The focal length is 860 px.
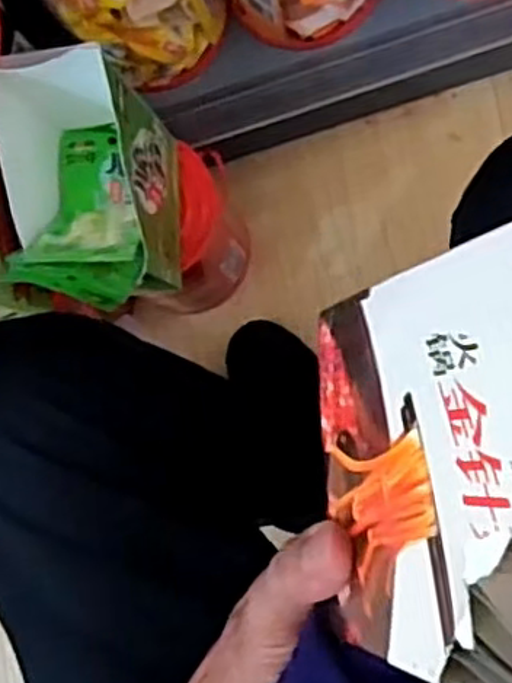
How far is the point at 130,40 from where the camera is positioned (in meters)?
0.65

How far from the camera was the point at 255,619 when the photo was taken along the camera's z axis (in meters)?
0.30

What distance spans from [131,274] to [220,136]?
0.985 ft

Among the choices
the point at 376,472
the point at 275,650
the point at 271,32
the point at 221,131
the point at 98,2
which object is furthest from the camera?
the point at 221,131

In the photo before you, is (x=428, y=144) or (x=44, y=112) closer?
(x=44, y=112)

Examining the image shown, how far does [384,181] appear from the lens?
87.9 cm

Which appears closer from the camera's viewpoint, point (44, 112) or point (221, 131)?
point (44, 112)

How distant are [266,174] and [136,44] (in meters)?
0.25

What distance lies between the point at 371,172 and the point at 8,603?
0.59m

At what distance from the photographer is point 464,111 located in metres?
0.88

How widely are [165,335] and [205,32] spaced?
32.2cm

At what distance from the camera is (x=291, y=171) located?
0.88 metres

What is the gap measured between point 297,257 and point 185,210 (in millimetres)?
212

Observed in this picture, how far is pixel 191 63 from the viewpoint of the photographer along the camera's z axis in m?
0.71

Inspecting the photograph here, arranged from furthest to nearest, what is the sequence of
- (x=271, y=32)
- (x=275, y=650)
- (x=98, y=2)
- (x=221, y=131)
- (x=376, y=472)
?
1. (x=221, y=131)
2. (x=271, y=32)
3. (x=98, y=2)
4. (x=275, y=650)
5. (x=376, y=472)

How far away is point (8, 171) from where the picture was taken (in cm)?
58.8

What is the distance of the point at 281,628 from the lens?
293mm

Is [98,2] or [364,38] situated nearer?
[98,2]

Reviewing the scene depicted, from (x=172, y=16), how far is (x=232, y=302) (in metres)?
0.31

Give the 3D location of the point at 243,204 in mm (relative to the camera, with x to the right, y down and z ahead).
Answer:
(-13, -140, 884)

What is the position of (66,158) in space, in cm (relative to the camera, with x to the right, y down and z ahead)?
(-14.8, -14.3, 67.3)

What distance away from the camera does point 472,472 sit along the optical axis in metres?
0.21

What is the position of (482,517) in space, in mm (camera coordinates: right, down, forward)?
(53, 41, 202)
